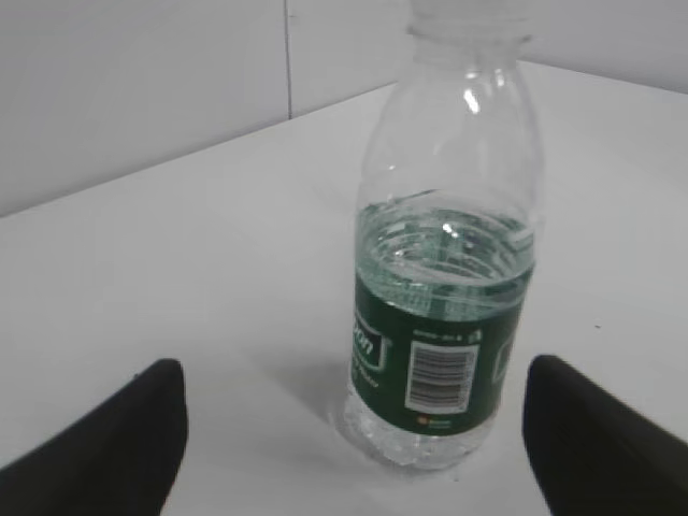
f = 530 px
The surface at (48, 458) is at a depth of 72mm.
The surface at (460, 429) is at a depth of 186mm.
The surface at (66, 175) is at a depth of 367mm.
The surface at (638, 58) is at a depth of 658mm.
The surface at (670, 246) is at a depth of 344mm.
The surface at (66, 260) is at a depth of 299mm.
